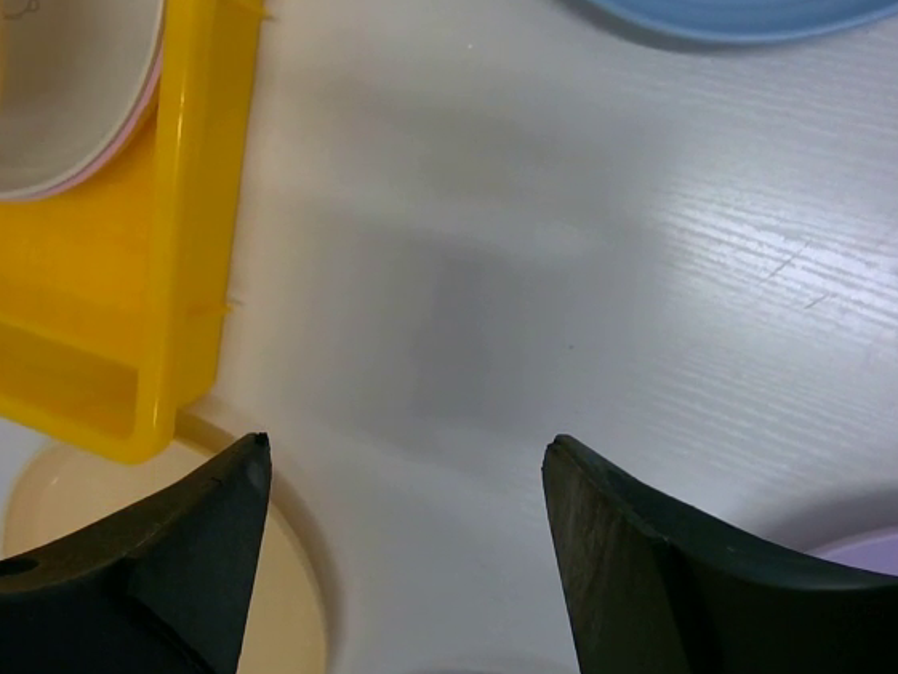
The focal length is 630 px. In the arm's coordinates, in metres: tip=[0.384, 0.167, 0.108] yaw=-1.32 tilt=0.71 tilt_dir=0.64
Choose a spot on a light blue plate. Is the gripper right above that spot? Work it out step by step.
Light blue plate: at (714, 4)
Going straight down, the gripper lands at: (500, 351)
Error right in the image ≈ 0.071 m
Error up in the image ≈ 0.124 m
Image right, in the arm's axes = (cos(yaw), sin(yaw)) = (cos(-1.32), sin(-1.32)) = (0.248, -0.969)
Image up, in the arm's axes = (-sin(yaw), cos(yaw)) = (0.969, 0.248)
Move = error right × image right + error up × image up = 0.071 × (0.248, -0.969) + 0.124 × (0.969, 0.248) = (0.138, -0.038) m
Goal = tip + move = (0.384, 0.167) + (0.138, -0.038) = (0.522, 0.129) m
Length of the move = √(0.138² + (-0.038)²) = 0.143 m
Lined up (within 0.02 m)? 0.143 ≥ 0.02, so no
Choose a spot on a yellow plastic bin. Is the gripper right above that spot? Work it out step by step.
Yellow plastic bin: at (66, 312)
Going straight down, the gripper lands at: (500, 351)
Error right in the image ≈ -0.226 m
Error up in the image ≈ 0.008 m
Image right, in the arm's axes = (cos(yaw), sin(yaw)) = (cos(-1.32), sin(-1.32)) = (0.248, -0.969)
Image up, in the arm's axes = (-sin(yaw), cos(yaw)) = (0.969, 0.248)
Move = error right × image right + error up × image up = -0.226 × (0.248, -0.969) + 0.008 × (0.969, 0.248) = (-0.048, 0.221) m
Goal = tip + move = (0.384, 0.167) + (-0.048, 0.221) = (0.336, 0.388) m
Length of the move = √((-0.048)² + 0.221²) = 0.226 m
Lined up (within 0.02 m)? 0.226 ≥ 0.02, so no
